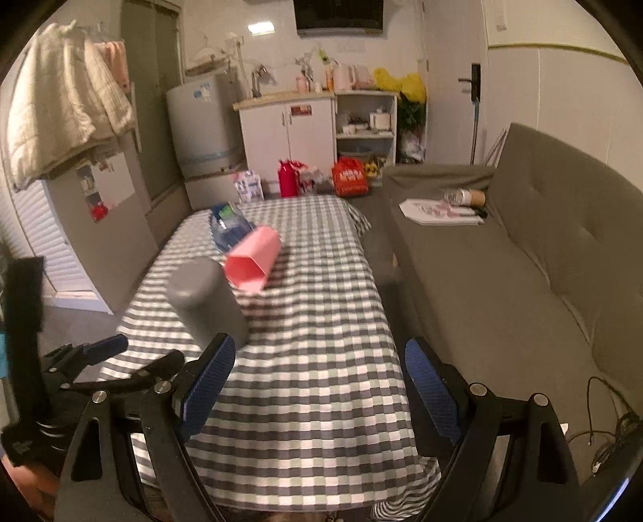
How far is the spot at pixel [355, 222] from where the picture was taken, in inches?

About 22.3in.

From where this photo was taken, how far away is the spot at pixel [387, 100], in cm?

164.3cm.

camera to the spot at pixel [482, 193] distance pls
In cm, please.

92.2cm.

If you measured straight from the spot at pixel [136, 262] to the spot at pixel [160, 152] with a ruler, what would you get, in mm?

Around 883mm.

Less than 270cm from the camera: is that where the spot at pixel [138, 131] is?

yep

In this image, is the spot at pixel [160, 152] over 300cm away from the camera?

nope

